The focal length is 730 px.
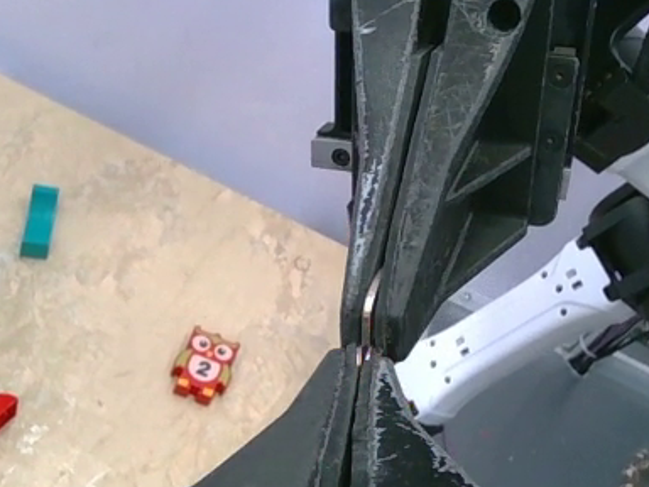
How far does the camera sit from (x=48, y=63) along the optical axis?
89.3 cm

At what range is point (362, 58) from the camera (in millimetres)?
170

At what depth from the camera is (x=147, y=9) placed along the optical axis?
81.1 centimetres

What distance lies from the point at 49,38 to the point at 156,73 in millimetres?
128

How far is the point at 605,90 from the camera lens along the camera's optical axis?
0.957ft

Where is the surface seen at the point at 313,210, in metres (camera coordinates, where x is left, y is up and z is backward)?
(0.012, 0.041, -0.919)

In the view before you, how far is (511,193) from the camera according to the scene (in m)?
0.20

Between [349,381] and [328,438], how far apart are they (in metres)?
0.03

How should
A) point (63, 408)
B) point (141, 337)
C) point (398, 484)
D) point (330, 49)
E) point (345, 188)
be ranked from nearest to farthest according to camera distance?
point (398, 484)
point (63, 408)
point (141, 337)
point (330, 49)
point (345, 188)

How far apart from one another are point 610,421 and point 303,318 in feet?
1.35

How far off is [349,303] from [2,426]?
57.5cm

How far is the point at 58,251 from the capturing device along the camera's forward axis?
75.8cm

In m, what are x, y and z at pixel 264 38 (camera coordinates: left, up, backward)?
(0.063, 0.222, -0.795)

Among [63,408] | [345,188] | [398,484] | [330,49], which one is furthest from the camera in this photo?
[345,188]

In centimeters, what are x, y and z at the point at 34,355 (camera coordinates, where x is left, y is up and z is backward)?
(25.9, -10.1, -68.2)

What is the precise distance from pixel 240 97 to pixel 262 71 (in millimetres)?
47

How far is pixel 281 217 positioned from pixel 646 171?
1.811 feet

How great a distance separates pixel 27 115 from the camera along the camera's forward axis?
0.85m

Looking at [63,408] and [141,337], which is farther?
[141,337]

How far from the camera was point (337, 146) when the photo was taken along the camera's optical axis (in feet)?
0.75

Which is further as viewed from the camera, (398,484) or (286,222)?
(286,222)

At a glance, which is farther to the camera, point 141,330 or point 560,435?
point 560,435

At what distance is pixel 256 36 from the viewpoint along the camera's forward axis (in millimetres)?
798
